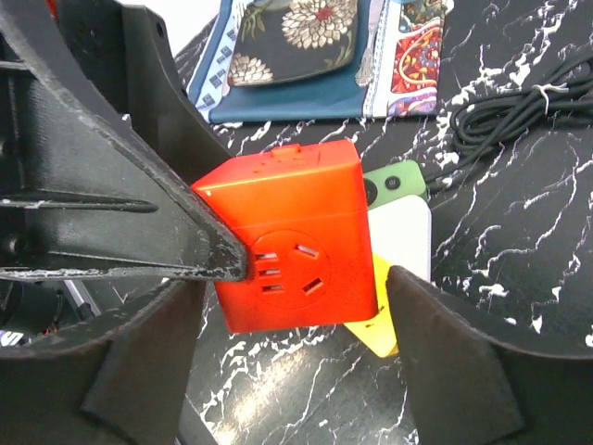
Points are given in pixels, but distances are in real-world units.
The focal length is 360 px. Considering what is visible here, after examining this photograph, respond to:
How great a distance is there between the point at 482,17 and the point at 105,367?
1.878 ft

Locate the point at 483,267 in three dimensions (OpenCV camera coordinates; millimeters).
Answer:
(175, 39, 345)

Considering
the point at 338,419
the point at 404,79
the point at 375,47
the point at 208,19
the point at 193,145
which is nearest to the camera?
the point at 193,145

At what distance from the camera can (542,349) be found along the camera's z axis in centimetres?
6.5

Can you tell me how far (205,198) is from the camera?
0.119 metres

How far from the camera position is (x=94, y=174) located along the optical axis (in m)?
0.112

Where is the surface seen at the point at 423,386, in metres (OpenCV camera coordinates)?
(0.036, 0.047, 0.106)

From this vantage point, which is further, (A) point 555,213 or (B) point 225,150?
(A) point 555,213

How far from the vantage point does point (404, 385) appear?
32.5 cm

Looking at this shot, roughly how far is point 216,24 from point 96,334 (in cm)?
70.3

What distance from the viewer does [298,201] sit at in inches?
4.59

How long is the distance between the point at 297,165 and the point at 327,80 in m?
0.424

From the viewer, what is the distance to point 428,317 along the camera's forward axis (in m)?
0.101

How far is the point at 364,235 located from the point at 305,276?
2.5cm

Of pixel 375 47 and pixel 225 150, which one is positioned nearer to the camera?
pixel 225 150

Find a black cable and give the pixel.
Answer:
[519,102]

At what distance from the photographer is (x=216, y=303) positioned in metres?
0.421

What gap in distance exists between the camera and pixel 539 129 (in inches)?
15.06
